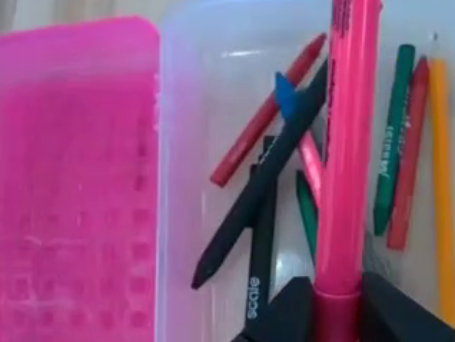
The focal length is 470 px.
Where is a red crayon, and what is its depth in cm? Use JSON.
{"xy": [397, 239], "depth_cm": 20.1}
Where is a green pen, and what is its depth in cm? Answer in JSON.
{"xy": [387, 179], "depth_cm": 20.3}
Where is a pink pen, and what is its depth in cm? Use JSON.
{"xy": [342, 72], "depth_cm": 8.7}
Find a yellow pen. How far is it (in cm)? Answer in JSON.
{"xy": [447, 272], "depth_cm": 19.7}
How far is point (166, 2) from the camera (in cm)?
25.0
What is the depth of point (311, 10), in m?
0.204
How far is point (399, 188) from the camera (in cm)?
20.4
